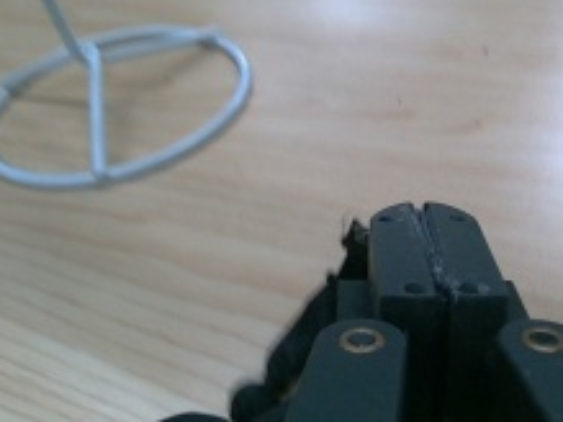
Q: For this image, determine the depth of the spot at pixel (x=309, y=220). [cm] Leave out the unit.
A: 22.1
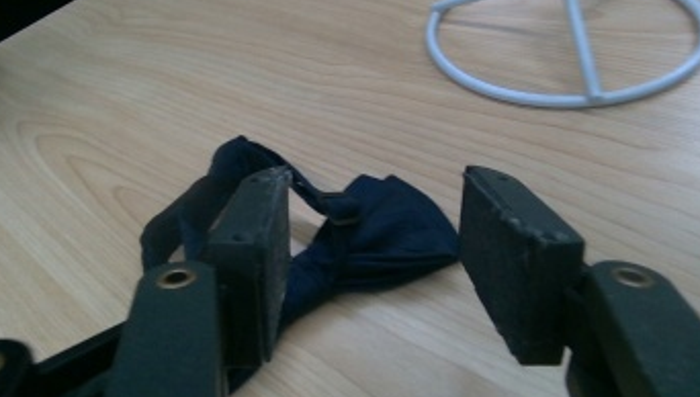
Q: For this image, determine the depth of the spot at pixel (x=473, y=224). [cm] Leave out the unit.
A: 9.3
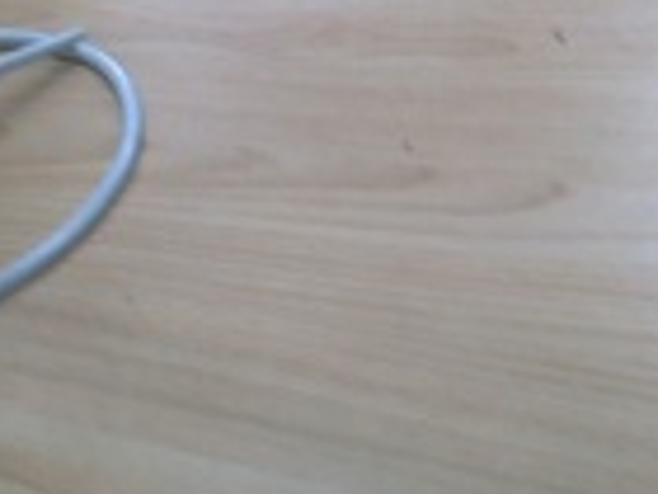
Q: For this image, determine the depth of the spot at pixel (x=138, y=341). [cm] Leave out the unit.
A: 24.2
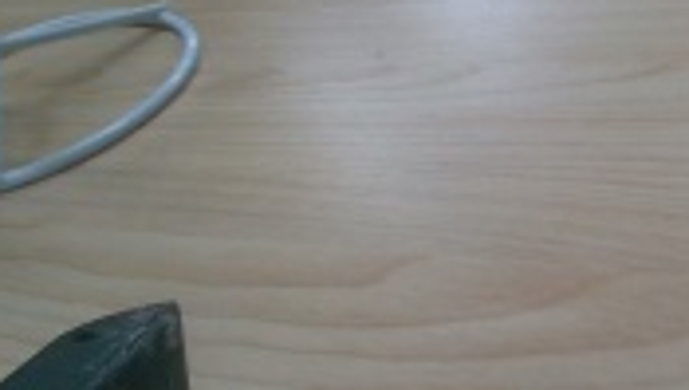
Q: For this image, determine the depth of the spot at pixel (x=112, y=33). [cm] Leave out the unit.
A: 41.3
